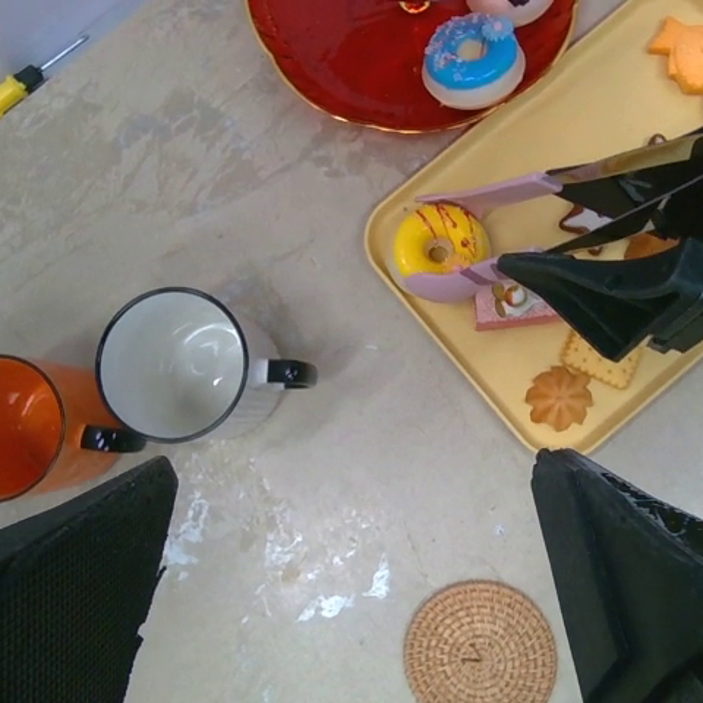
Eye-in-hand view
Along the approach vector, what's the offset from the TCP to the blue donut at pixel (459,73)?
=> Roughly 33.7 cm.
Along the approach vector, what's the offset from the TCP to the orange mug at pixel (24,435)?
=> Roughly 17.4 cm.
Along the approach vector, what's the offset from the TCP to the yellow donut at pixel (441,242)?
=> Roughly 25.1 cm.
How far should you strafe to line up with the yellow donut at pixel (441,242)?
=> 3.7 cm right.
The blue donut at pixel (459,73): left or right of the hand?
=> Right.
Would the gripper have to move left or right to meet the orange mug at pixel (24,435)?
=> Left.
